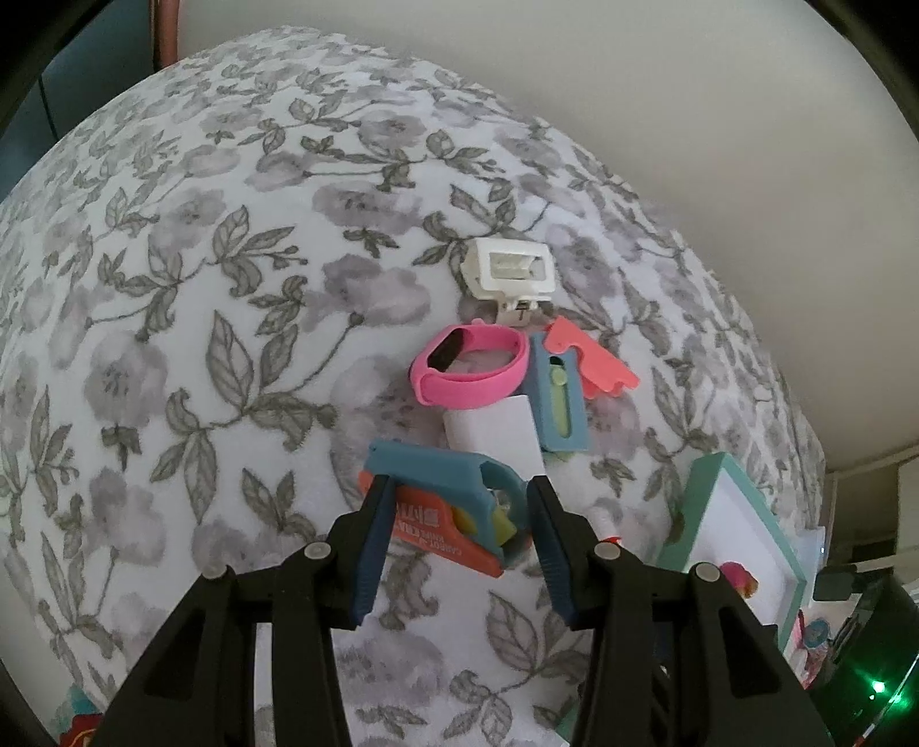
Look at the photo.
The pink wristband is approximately 0.05 m in width.
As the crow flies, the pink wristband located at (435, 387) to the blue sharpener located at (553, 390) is 0.07 m.
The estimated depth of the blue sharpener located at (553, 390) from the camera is 0.19 m.
